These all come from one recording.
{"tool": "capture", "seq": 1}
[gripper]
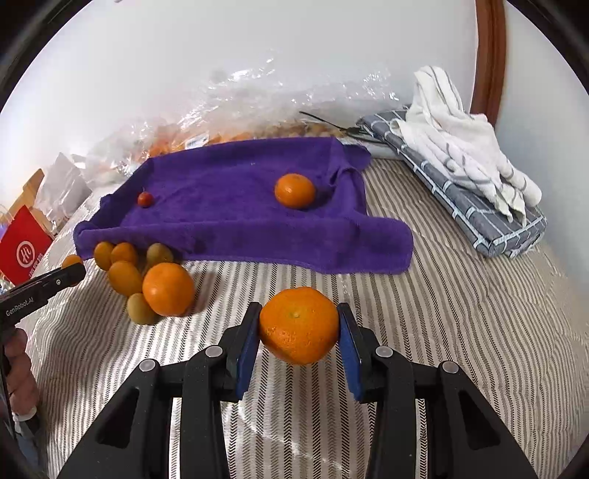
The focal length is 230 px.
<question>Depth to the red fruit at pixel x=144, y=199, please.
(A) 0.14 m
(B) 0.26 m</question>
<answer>(B) 0.26 m</answer>
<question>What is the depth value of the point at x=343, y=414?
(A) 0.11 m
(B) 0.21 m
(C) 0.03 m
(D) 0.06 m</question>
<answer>(A) 0.11 m</answer>
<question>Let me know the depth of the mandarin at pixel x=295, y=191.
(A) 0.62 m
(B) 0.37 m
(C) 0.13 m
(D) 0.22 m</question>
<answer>(D) 0.22 m</answer>
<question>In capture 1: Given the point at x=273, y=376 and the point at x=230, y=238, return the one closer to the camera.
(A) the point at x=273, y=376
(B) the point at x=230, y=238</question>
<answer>(A) the point at x=273, y=376</answer>
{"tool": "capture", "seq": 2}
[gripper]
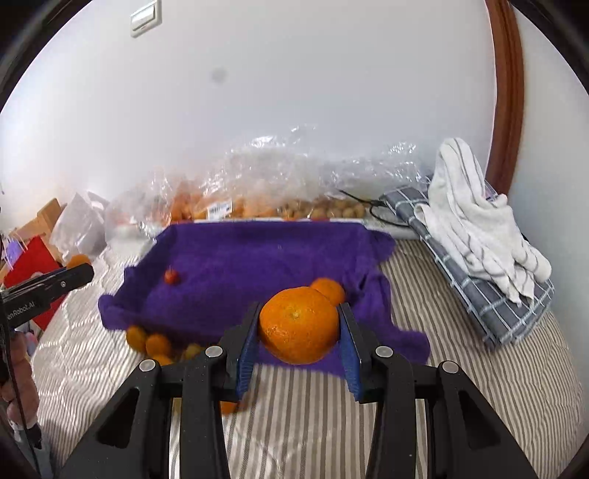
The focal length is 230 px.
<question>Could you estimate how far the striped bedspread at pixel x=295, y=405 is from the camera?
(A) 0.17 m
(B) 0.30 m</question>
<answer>(A) 0.17 m</answer>
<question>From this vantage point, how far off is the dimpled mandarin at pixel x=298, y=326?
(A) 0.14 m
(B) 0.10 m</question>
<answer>(B) 0.10 m</answer>
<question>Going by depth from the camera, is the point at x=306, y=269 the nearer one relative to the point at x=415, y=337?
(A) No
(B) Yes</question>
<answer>(A) No</answer>
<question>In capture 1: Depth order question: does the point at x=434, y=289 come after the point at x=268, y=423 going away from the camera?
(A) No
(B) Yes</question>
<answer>(B) Yes</answer>
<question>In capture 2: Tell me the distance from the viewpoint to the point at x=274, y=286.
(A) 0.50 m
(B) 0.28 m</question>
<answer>(B) 0.28 m</answer>
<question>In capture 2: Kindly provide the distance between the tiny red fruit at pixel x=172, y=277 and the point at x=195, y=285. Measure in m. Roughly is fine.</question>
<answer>0.04 m.</answer>
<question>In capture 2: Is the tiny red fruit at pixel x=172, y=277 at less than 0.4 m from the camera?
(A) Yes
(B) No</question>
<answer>(A) Yes</answer>
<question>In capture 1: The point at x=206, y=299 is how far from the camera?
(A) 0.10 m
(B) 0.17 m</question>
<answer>(B) 0.17 m</answer>
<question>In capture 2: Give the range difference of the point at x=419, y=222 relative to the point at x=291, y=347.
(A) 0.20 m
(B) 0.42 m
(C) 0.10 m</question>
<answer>(A) 0.20 m</answer>
